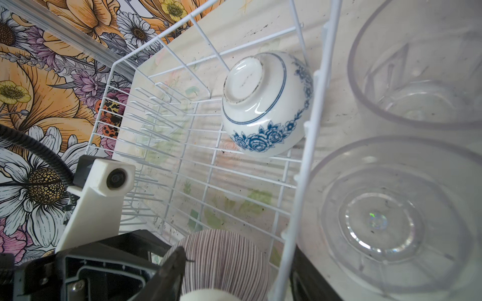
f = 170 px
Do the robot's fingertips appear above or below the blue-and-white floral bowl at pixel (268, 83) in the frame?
The robot's fingertips appear below the blue-and-white floral bowl at pixel (268, 83) in the frame.
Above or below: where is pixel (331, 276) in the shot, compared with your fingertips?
In the shot, pixel (331, 276) is below the fingertips.
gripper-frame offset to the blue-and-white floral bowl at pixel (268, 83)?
The fingertips will meet the blue-and-white floral bowl at pixel (268, 83) after a gripper-frame move of 1.2 inches right, 3.0 inches up and 3.8 inches forward.
